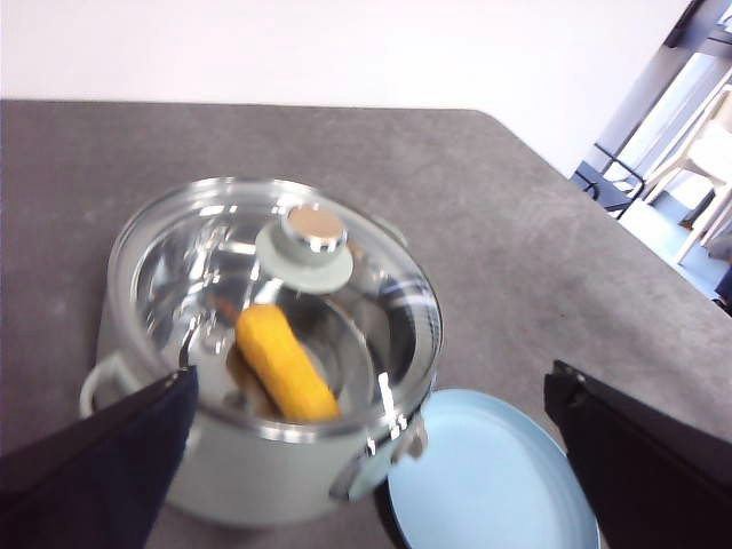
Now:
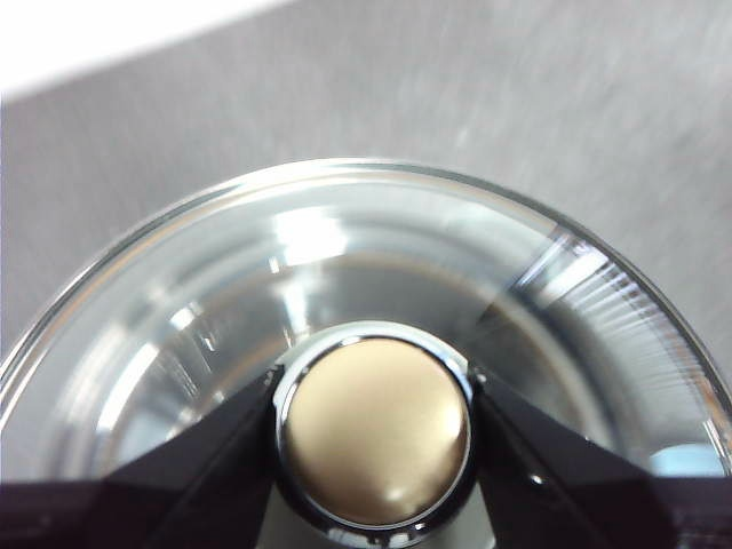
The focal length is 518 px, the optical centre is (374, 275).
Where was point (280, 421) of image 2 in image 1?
moved
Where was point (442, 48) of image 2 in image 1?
[357, 162]
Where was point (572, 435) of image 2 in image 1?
on the gripper
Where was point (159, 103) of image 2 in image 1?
[154, 136]
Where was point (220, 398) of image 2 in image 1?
[237, 234]
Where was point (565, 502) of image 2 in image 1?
on the gripper
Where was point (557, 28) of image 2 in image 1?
[432, 173]
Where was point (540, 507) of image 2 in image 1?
on the gripper
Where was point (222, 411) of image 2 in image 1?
on the gripper
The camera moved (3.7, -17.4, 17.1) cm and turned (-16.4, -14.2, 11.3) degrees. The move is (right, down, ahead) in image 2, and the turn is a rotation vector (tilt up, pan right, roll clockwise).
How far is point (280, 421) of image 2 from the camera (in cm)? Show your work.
Same point in image 1: it moved, so can't triangulate
Depth by eye ≈ 10.6 cm
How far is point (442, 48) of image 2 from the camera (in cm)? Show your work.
Same point in image 1: (357, 162)
Lens distortion: small
Without the rotation = (357, 162) rotated by (16.4, 14.2, -11.3) degrees = (451, -19)
Parallax in y = -19 − 48 = -67 px
Pixels from centre = -19 − 275 = -294 px
Depth = (focal length × move down − pixels from centre × move ahead) / parallax = (518 × (-17.4) − (-294) × 17.1) / (-67) = (-9013.2 − (-5027.4)) / (-67) = -3985.8 / (-67) = 59.5 cm
